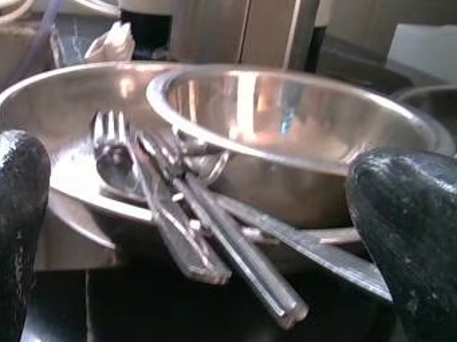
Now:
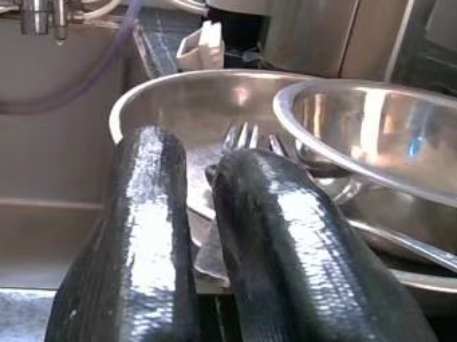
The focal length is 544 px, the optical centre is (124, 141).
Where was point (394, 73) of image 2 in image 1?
[290, 62]
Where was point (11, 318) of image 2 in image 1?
out of view
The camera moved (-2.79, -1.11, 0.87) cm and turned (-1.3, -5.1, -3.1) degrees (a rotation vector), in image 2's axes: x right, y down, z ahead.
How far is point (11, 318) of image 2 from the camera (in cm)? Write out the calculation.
Match in image 1: out of view, so can't triangulate
Depth by eye ≈ 15.1 cm
